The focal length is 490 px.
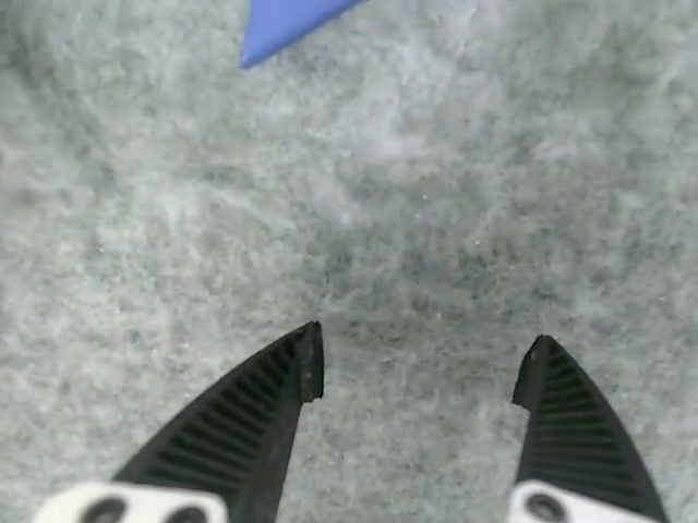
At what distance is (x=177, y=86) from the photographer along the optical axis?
0.113 metres

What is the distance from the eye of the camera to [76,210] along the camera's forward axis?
118mm

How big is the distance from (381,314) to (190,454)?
58 millimetres

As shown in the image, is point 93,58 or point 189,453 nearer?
point 189,453

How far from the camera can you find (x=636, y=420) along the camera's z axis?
13.4cm

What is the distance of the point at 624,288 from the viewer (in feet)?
0.417

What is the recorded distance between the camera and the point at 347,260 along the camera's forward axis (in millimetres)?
123

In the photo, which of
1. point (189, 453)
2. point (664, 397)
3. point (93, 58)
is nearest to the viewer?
point (189, 453)

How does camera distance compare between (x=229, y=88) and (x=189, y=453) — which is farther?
(x=229, y=88)

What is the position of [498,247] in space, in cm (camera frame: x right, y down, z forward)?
(3.5, -0.4, 12.4)

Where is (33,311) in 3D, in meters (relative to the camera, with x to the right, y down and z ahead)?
(-0.081, 0.012, 0.123)

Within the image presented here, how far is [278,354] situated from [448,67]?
7.7 cm

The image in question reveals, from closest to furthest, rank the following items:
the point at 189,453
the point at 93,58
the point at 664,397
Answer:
the point at 189,453 < the point at 93,58 < the point at 664,397

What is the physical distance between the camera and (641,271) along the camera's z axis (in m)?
0.126

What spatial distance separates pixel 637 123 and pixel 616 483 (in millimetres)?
83

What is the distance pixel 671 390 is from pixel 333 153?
0.110 meters

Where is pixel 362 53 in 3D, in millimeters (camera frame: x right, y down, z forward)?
(1, -48, 113)

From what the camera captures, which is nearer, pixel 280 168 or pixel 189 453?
pixel 189 453

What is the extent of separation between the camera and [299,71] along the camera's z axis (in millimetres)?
114

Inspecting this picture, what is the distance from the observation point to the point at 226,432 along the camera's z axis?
0.294ft

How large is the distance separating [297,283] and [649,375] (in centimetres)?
9.7

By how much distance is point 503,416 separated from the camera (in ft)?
0.436

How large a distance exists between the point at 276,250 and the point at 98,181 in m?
0.044
